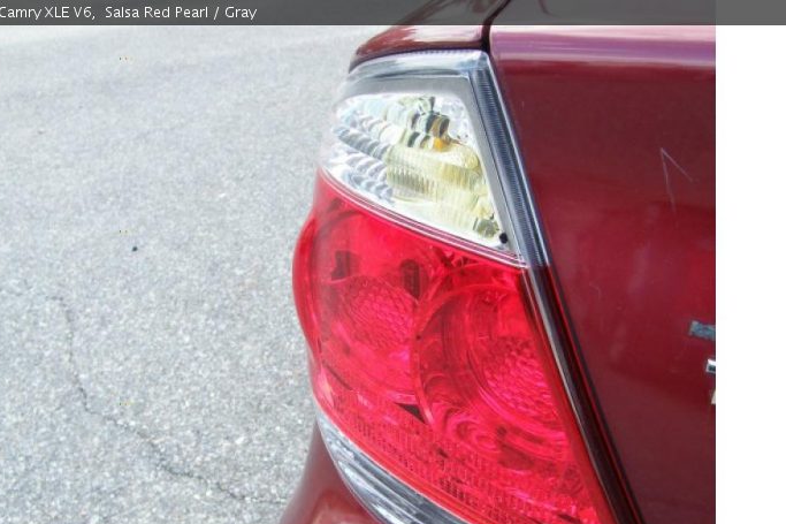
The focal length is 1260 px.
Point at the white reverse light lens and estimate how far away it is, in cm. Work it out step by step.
Pixel: (416, 162)
Opposite edges: (337, 107), (505, 236)
Apparent size = sqrt((505 - 337)^2 + (236 - 107)^2) = 212 px
Physical size ≈ 14.1 cm
Distance = focal length * physical size / apparent size = 1260 * 14.1 / 212 = 83.8 cm
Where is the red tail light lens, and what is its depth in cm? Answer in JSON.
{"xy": [456, 389], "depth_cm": 85.3}
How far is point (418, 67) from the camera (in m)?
0.84
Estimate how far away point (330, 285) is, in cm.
91.0
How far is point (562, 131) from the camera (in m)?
0.78
